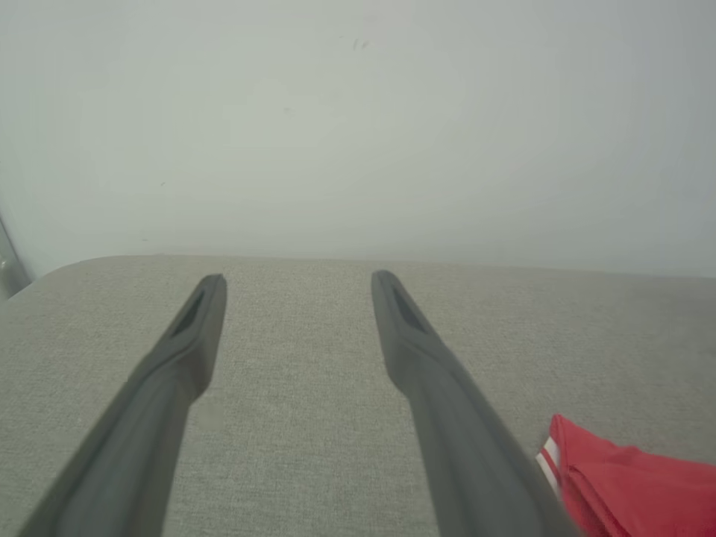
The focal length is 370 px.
Is distance camera to the plain pale wall @ (363, 134) smaller than 91 centimeters? Reply YES or NO. -> YES
Is the garment @ (661, 485) nearer to the camera than the surface at (537, 62), or the other way round? -> garment @ (661, 485)
How far is the plain pale wall @ (363, 134) away from the surface at (537, 62)? I need it in cm. Leave out the unit. -> 25.9
How far into the scene is the surface at (416, 319), counting from the camera? I need it in cm. Leave out the unit. -> 8.9
